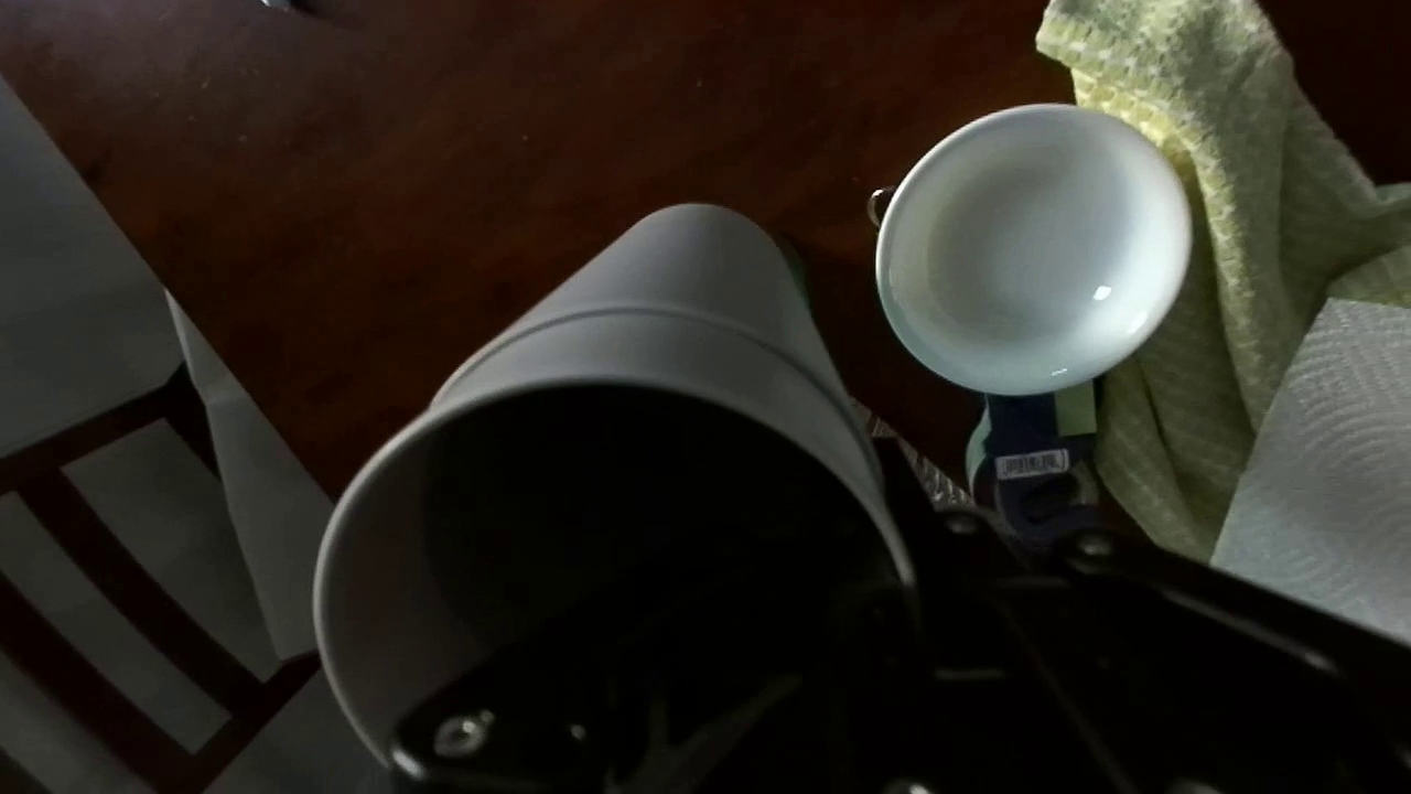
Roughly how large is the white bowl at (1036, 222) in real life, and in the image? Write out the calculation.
Actual span: about 13.4 cm
Opposite edges: (878, 249), (1188, 249)
Span in the image = 1188 - 878 = 310 px
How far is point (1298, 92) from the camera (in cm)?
37.0
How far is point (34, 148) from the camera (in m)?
1.090
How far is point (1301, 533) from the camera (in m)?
0.403
